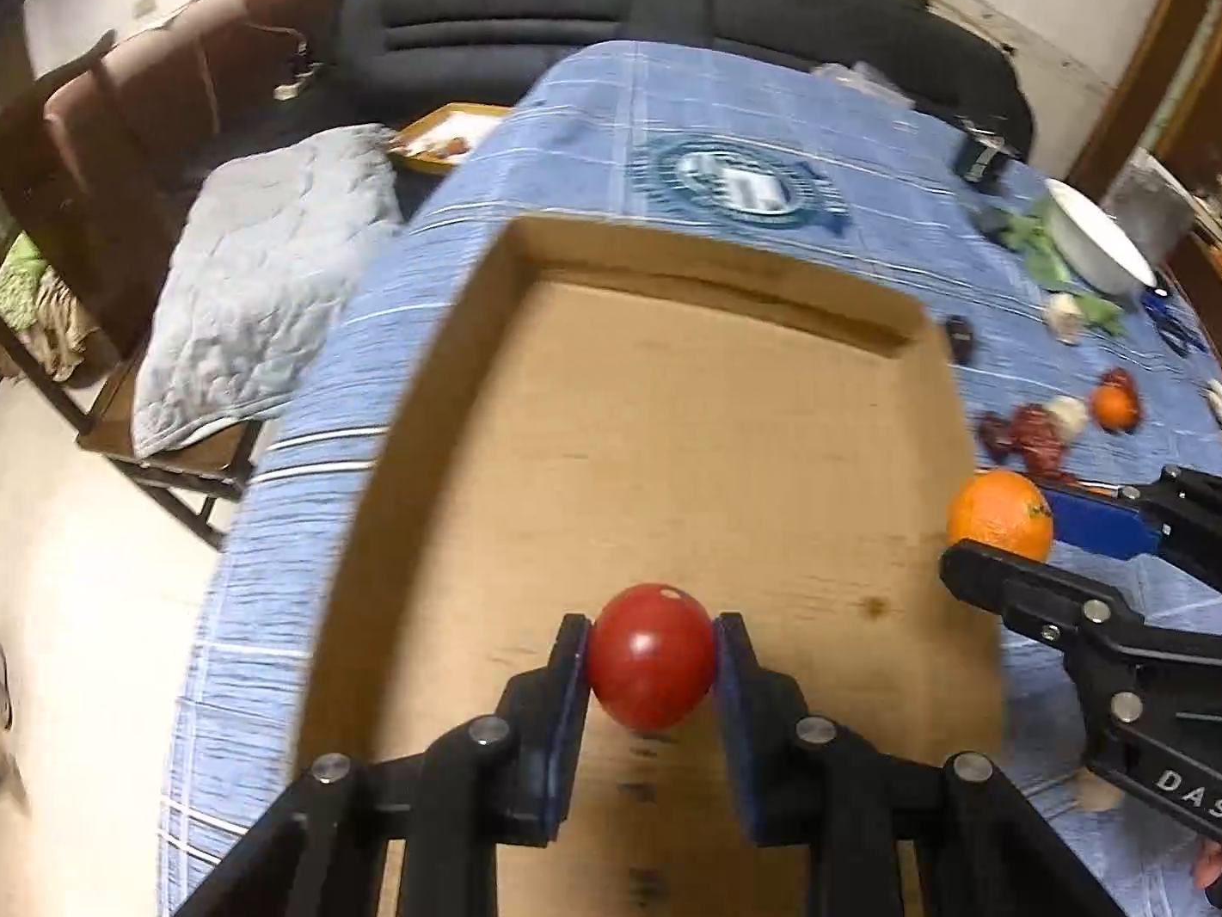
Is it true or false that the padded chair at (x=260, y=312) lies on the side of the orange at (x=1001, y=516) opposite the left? False.
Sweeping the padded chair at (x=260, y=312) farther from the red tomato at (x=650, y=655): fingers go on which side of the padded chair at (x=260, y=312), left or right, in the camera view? Right.
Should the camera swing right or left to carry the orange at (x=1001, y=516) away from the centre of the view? Left.
